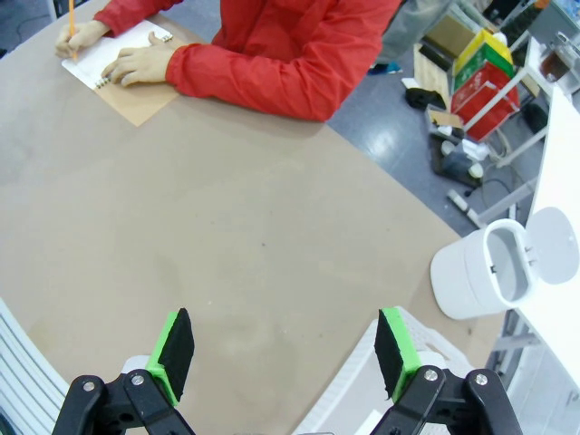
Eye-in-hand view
<question>distance from camera to the white lidded bin at pixel (485, 266)?</question>
<answer>Roughly 39.3 centimetres.</answer>
<question>distance from camera to the notebook at pixel (112, 56)?</question>
<answer>Roughly 52.9 centimetres.</answer>
<question>distance from camera to the spot at pixel (246, 228)?</question>
<answer>Roughly 47.7 centimetres.</answer>
<question>distance from camera to the spot at pixel (525, 407)?</question>
<answer>Roughly 115.3 centimetres.</answer>
<question>distance from camera to the spot at pixel (251, 129)?</question>
<answer>Roughly 54.0 centimetres.</answer>
<question>distance from camera to the spot at pixel (82, 53)?</question>
<answer>Roughly 51.9 centimetres.</answer>
<question>What's the range from the camera to the spot at pixel (310, 100)?</question>
<answer>Roughly 51.4 centimetres.</answer>
<question>If you measured from the camera, would the spot at pixel (320, 98) or the spot at pixel (260, 373) be closer?</question>
<answer>The spot at pixel (260, 373).</answer>
